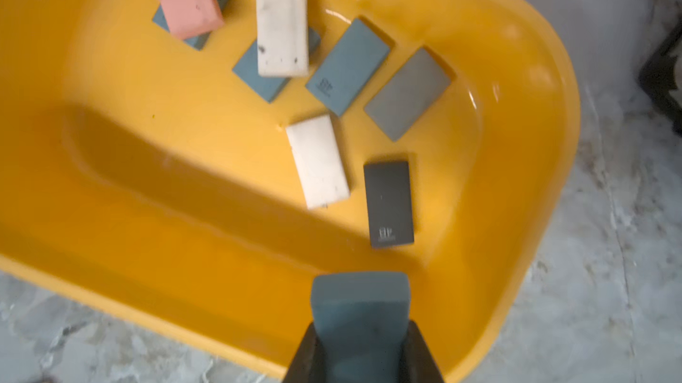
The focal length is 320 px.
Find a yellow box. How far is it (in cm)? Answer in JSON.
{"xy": [104, 172], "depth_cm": 17.9}
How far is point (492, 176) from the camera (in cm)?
16.7
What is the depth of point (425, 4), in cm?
14.2
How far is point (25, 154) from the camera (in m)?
0.155
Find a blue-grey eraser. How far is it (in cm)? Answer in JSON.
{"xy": [358, 53], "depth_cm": 17.1}
